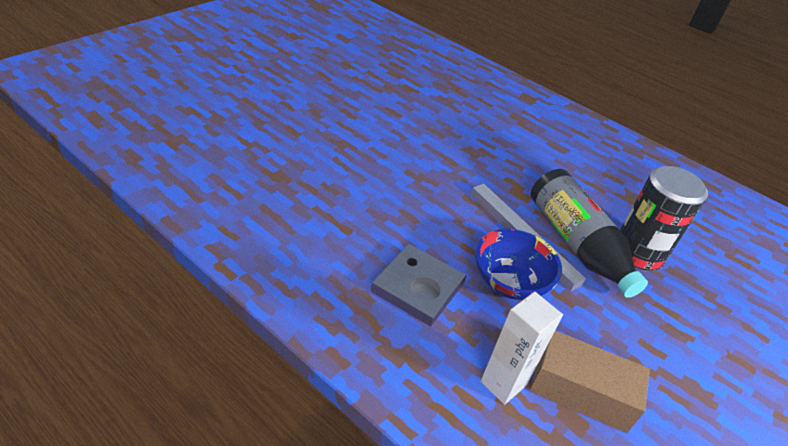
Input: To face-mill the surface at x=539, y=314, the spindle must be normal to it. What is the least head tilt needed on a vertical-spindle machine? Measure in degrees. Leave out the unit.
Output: 0
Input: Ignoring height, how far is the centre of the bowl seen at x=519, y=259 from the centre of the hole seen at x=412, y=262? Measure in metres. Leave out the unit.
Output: 0.120
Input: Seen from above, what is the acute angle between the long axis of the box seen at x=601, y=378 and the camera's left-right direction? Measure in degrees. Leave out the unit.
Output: 23
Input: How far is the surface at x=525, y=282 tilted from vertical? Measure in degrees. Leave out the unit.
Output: 89
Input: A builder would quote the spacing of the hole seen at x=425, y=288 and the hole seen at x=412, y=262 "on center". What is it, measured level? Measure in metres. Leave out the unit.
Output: 0.041
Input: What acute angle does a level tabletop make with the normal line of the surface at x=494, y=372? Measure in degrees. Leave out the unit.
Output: 0
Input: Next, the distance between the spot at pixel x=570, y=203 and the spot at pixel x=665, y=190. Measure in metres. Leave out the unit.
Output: 0.112
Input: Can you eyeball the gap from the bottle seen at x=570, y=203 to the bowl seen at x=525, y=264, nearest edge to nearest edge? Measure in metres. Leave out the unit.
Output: 0.042
